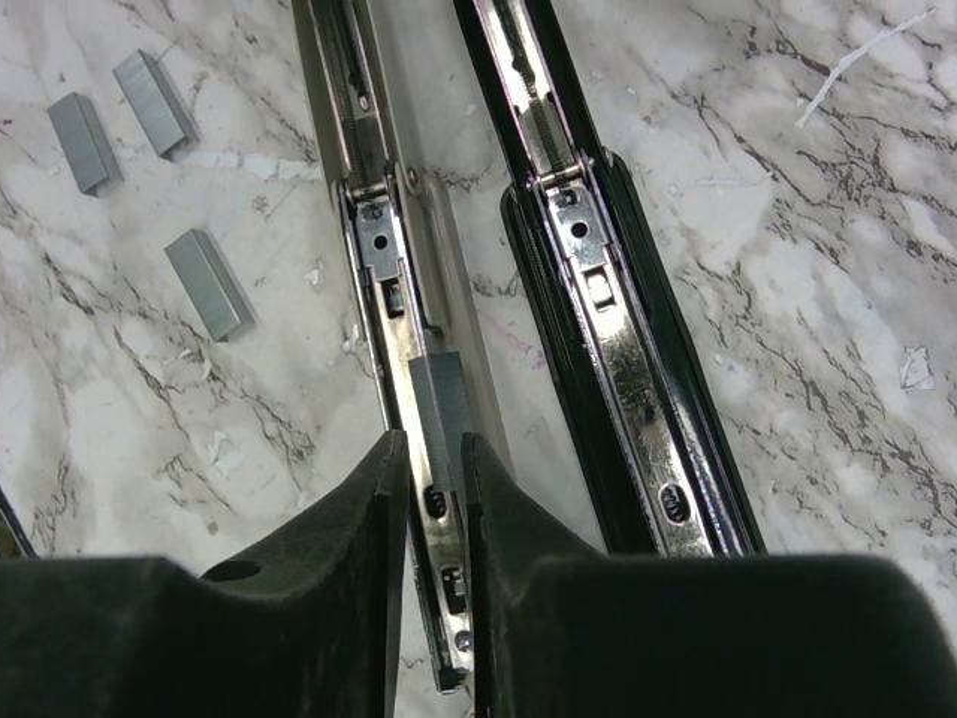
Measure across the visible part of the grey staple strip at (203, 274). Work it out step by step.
True span ≈ 3.6 cm
Edges: (183, 235), (233, 329)
Apparent span = √((233 - 183)² + (329 - 235)²) = 106 px
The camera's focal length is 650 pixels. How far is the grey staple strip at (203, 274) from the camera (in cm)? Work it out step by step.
Depth = focal length · true span / apparent span = 650 · 3.6 / 106 = 22.1 cm
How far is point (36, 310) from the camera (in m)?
0.235
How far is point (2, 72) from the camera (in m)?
0.237
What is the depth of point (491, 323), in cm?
19.6
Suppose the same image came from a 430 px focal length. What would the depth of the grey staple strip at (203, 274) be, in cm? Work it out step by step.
Depth = focal length · true span / apparent span = 430 · 3.6 / 106 = 14.6 cm
